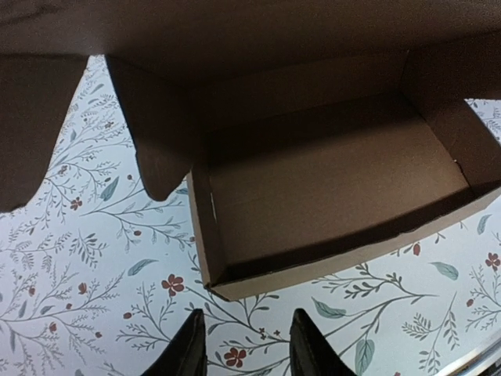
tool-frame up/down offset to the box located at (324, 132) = 24 millimeters up.
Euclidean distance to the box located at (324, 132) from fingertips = 215 millimeters.
